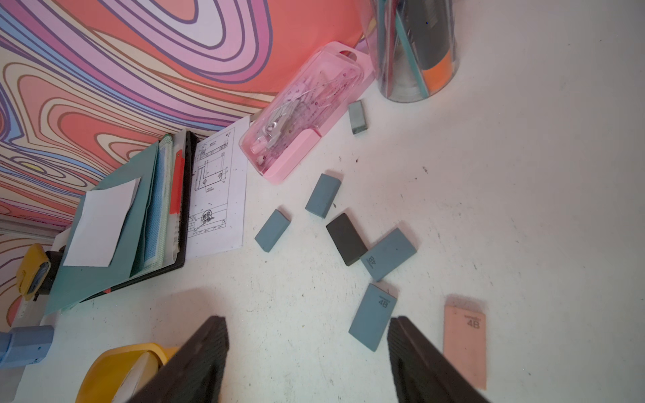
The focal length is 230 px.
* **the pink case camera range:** 308 millimeters.
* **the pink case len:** 206 millimeters.
